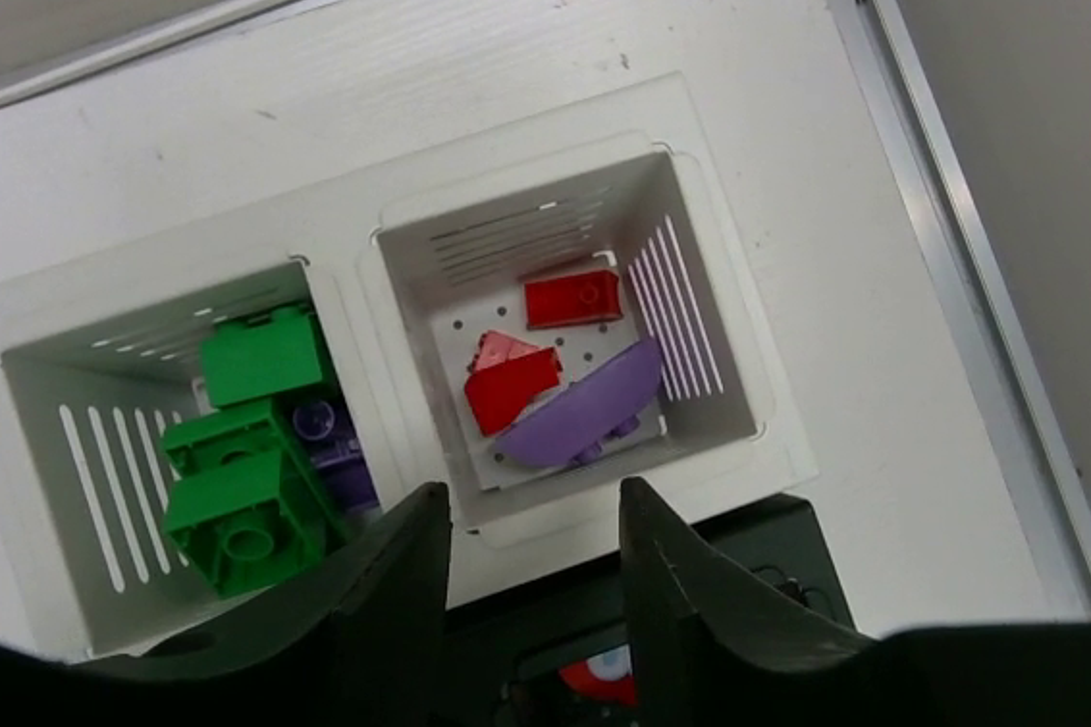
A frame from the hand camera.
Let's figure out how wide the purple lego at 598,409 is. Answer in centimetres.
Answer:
Approximately 2.2 cm.
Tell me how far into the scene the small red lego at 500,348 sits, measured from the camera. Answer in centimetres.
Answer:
Depth: 27.2 cm.
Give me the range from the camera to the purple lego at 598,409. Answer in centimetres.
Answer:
About 25.9 cm from the camera.
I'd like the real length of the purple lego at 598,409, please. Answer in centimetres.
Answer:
Approximately 5.8 cm.
